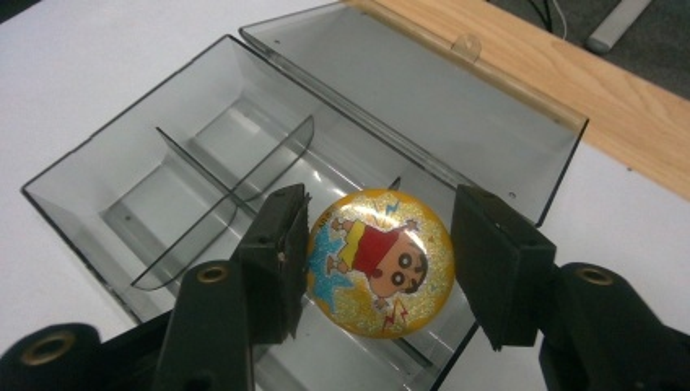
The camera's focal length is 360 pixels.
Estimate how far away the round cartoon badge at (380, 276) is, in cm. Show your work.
True span: about 3.6 cm
Edges: (380, 189), (380, 336)
Span in the image = 336 - 189 = 147 px
Depth = focal length * true span / span in the image = 360 * 3.6 / 147 = 8.8 cm
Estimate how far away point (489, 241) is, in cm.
7.6
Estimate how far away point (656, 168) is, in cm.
22.3
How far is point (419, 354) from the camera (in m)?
0.150
